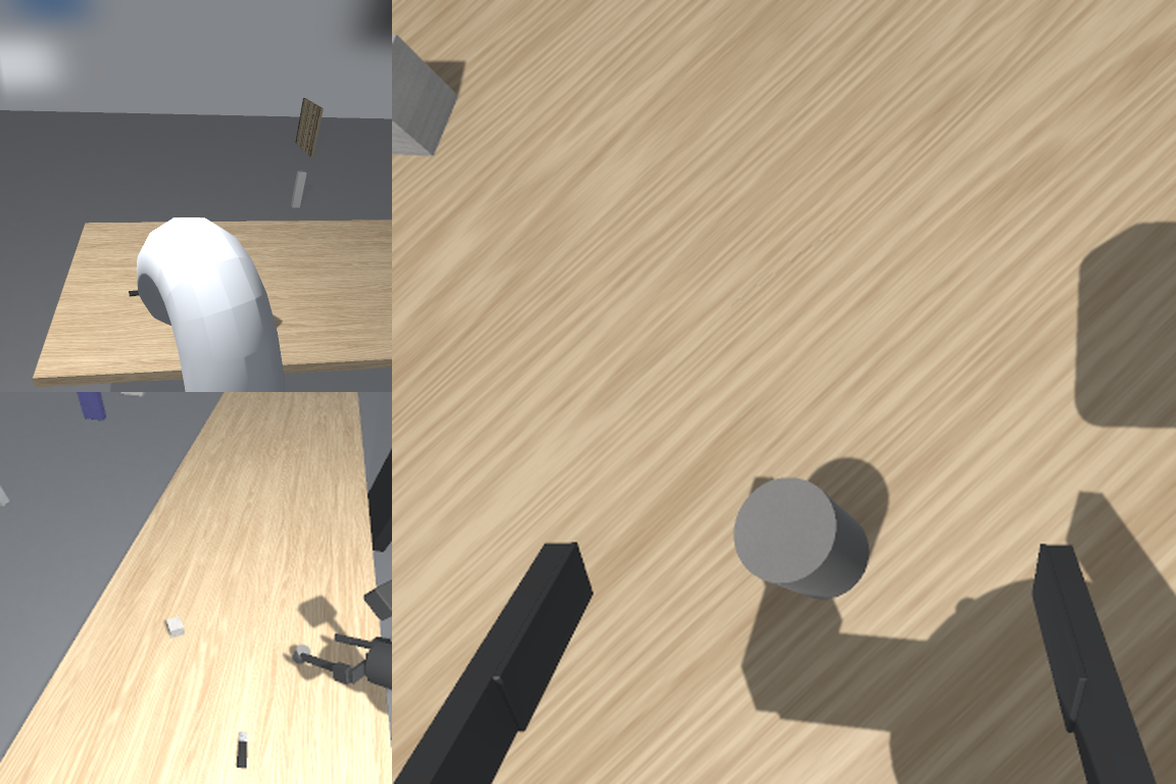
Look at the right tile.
**How far forward must the end effector still travel before its fingertips draw even with the cylinder near (800, 539), in mm?**
about 23 mm

**Determine the left-right offset of the cylinder near (800, 539) from the fingertips. (in mm)**
left 5 mm

